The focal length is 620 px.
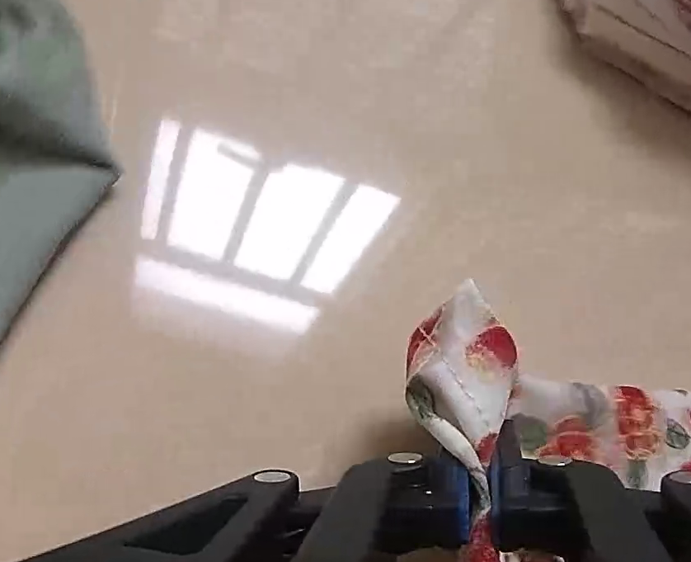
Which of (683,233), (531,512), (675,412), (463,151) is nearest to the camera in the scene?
(531,512)

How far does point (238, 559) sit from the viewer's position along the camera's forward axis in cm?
7.4

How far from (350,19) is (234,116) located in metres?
0.083

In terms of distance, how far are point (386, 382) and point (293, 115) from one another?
0.097m

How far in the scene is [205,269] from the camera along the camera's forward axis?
0.557 ft

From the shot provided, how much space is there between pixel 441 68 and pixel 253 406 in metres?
0.171

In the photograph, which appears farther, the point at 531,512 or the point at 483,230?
the point at 483,230

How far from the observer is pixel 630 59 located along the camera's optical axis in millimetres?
309

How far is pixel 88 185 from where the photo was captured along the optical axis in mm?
157

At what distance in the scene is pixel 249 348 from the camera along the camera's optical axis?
0.537ft

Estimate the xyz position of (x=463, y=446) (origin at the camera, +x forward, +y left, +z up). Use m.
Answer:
(0.113, -0.022, -0.032)

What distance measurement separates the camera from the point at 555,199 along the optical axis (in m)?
0.242

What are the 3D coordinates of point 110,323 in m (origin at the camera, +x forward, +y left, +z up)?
(0.152, 0.062, -0.011)

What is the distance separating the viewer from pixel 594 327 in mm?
216

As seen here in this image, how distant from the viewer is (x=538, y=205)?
0.774ft

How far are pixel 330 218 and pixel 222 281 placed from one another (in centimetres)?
4.3

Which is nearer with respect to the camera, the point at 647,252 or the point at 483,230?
the point at 483,230

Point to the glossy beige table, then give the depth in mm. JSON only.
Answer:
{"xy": [303, 68], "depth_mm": 222}
